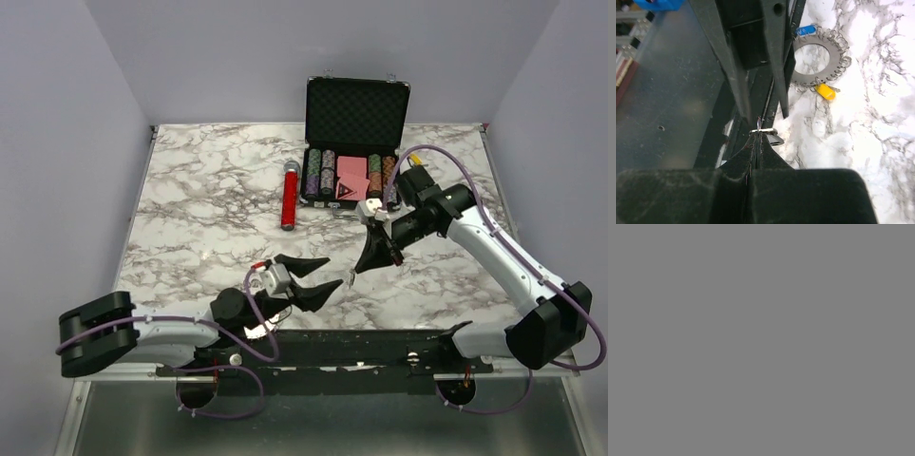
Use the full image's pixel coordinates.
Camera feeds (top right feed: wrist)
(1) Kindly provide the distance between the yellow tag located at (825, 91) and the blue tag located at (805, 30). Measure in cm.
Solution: 17.4 centimeters or so.
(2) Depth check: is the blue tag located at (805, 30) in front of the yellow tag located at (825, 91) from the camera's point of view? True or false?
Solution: false
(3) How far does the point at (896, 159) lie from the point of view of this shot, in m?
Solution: About 0.301 meters.
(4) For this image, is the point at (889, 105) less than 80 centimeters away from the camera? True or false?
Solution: true
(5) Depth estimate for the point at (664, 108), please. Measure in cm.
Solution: Estimated at 48.5 centimeters.
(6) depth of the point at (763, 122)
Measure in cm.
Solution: I'd say 39.6 centimeters.
